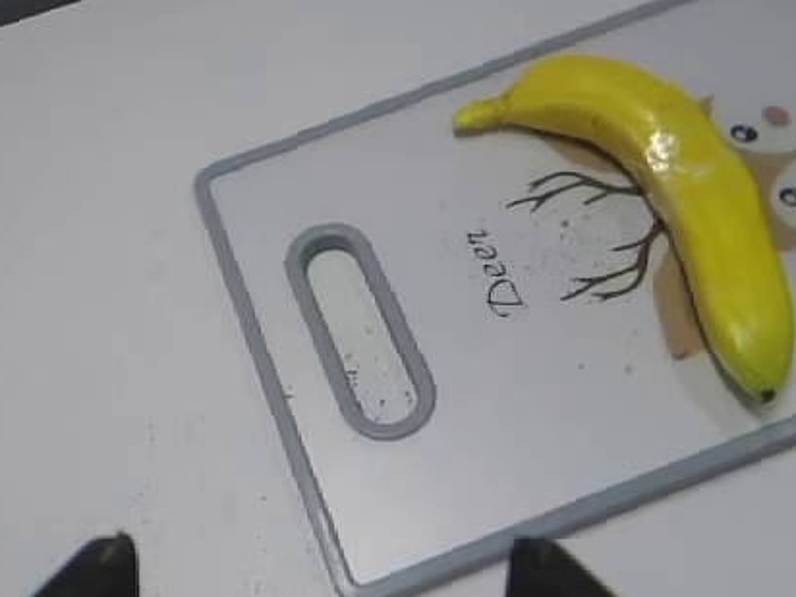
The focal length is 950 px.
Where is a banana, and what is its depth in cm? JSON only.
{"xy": [603, 103], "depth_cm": 40.9}
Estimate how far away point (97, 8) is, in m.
0.535
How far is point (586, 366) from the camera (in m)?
0.386
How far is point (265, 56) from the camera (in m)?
0.500
